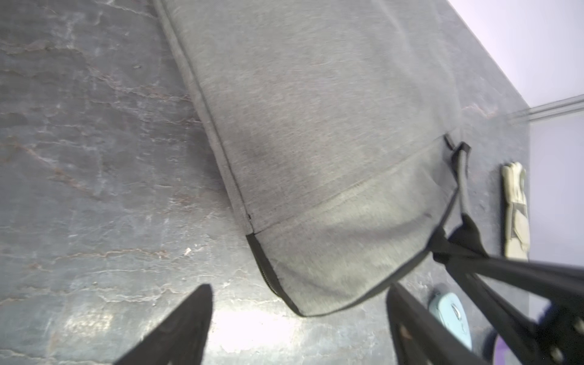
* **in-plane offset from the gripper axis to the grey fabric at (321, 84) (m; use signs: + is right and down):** 0.024, -0.078
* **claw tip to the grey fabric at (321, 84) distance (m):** 0.145
